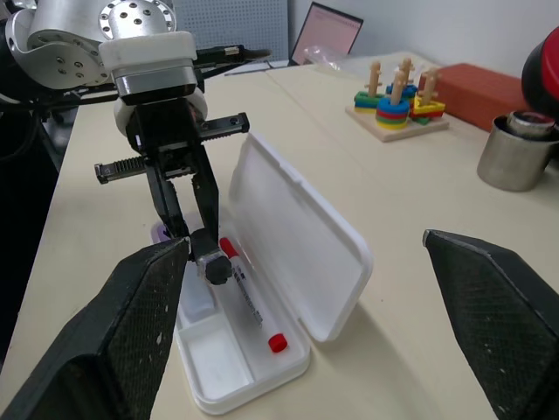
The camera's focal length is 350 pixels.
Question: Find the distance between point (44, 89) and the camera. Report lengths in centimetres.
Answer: around 28.3 centimetres

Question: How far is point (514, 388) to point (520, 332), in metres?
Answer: around 0.012 metres

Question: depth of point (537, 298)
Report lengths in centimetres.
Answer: around 6.2 centimetres

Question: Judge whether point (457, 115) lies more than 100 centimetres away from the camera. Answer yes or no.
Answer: no

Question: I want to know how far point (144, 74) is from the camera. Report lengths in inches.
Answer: around 7.2 inches

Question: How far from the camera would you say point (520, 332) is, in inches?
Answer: around 2.5 inches

